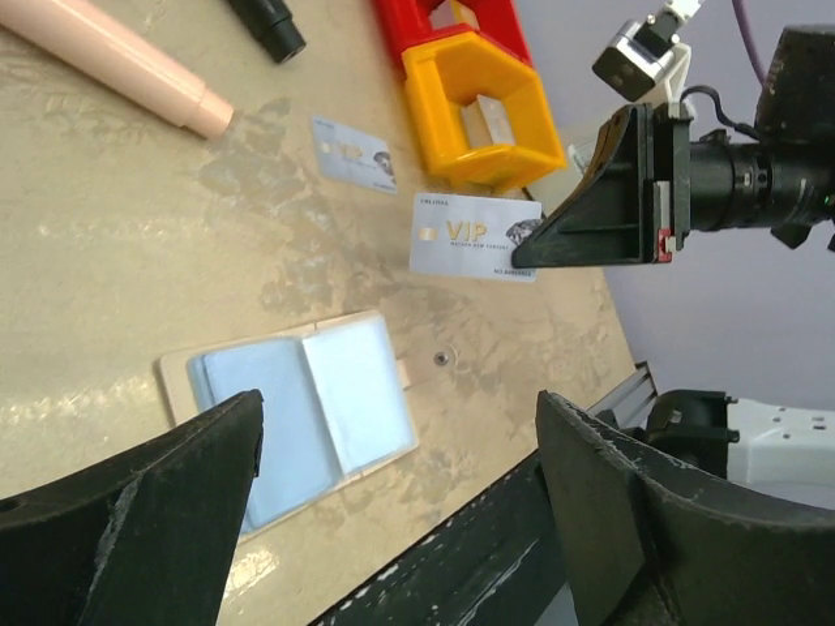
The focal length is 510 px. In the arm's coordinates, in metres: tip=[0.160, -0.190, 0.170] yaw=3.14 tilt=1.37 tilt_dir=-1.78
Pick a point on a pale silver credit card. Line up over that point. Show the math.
Pale silver credit card: at (465, 235)
Where the gripper would land: (174, 464)
Error right in the image ≈ 0.125 m
Error up in the image ≈ 0.153 m
Image right, in the arm's axes = (cos(yaw), sin(yaw)) = (cos(3.14), sin(3.14)) = (-1.000, 0.002)
Image up, in the arm's axes = (-sin(yaw), cos(yaw)) = (-0.002, -1.000)
Move = error right · image right + error up · image up = 0.125 · (-1.000, 0.002) + 0.153 · (-0.002, -1.000) = (-0.125, -0.153) m
New position = tip + move = (0.160, -0.190) + (-0.125, -0.153) = (0.035, -0.343) m
Length of the move = √((-0.125)² + (-0.153)²) = 0.198 m
Already lined up (within 0.02 m)? 0.198 ≥ 0.02, so no
